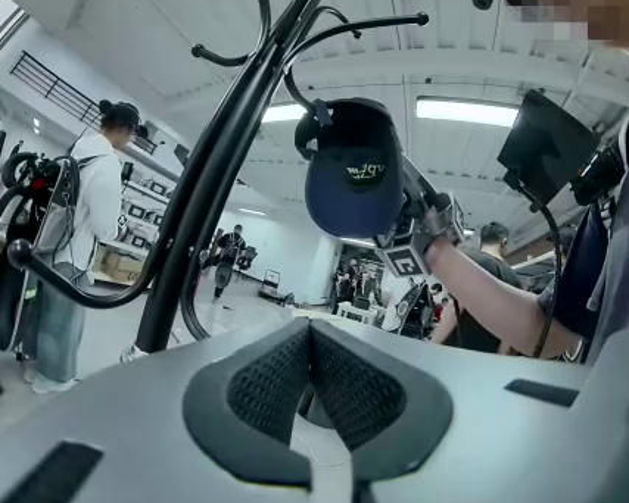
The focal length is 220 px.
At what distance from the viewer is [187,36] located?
1349 mm

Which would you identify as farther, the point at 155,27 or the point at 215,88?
the point at 215,88

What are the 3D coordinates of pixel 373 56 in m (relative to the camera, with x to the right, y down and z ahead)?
(0.493, -1.532, 1.339)

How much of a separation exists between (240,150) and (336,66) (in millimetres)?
1932

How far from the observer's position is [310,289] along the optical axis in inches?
184.79

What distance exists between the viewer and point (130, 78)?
1.946m

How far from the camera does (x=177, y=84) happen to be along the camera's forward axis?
2.086 m

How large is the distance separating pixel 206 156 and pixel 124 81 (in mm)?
3896

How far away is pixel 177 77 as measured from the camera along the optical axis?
1.952 m

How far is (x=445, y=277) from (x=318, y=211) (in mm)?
199

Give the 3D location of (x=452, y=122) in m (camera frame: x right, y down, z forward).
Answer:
(1.430, -1.252, 1.820)

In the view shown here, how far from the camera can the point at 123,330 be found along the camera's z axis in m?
1.703

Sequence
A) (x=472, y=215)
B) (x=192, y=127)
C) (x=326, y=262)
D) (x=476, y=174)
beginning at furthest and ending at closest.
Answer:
(x=326, y=262)
(x=472, y=215)
(x=192, y=127)
(x=476, y=174)

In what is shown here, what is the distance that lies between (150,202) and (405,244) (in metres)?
3.320

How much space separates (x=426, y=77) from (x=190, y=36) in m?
2.255

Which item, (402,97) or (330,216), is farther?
(402,97)

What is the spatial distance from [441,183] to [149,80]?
4.343m

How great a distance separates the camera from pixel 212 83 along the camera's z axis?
6.618 ft

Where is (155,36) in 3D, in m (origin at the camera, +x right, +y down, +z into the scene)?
(-1.651, -2.133, 1.311)

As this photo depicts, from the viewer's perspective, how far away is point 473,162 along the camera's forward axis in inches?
90.78

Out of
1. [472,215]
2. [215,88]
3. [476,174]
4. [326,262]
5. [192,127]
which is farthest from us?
[326,262]

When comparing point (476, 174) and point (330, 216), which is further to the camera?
point (476, 174)

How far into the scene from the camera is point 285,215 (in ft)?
15.787
